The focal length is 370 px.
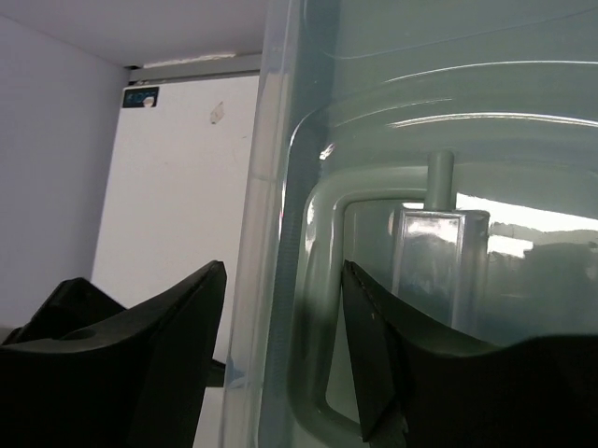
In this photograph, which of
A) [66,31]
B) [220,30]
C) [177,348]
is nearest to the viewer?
[177,348]

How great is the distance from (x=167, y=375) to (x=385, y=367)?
5.0 cm

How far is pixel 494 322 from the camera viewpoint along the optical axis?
12.0cm

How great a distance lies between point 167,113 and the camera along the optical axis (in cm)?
58.1

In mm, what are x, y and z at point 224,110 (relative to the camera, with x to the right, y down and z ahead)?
(-103, -164, 504)

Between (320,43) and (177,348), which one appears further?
(320,43)

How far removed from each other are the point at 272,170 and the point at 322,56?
86mm

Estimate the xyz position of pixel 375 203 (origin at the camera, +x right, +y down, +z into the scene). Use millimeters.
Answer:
(30, -10, 144)

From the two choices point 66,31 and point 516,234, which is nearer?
point 516,234

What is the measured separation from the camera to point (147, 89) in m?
0.622

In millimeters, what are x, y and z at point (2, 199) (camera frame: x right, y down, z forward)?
(-474, -49, 578)

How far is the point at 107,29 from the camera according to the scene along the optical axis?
0.526 meters

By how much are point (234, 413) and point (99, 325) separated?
0.114 m

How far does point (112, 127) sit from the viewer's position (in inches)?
27.26

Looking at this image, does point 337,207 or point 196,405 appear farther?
point 337,207

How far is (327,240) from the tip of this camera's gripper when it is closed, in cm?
2.2

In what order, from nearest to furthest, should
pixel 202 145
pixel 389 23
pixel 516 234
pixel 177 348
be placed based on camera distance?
pixel 177 348
pixel 516 234
pixel 389 23
pixel 202 145

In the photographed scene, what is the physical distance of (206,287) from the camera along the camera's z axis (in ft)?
0.388

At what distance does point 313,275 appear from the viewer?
0.153m

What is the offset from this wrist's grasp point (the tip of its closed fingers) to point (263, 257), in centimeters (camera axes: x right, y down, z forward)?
(-1.1, -0.3, 2.7)

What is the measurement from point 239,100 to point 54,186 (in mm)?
390

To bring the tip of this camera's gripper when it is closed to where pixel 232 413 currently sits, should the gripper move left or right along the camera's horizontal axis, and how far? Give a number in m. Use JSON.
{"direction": "left", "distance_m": 0.026}

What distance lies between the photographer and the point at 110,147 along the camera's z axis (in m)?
0.692

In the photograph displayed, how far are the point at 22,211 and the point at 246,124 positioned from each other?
0.425m

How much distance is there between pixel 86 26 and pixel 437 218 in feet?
2.012

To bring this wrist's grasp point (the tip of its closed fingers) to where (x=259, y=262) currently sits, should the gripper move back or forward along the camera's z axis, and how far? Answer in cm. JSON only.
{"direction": "forward", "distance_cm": 2.8}

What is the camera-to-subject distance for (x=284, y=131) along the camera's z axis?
0.601 feet
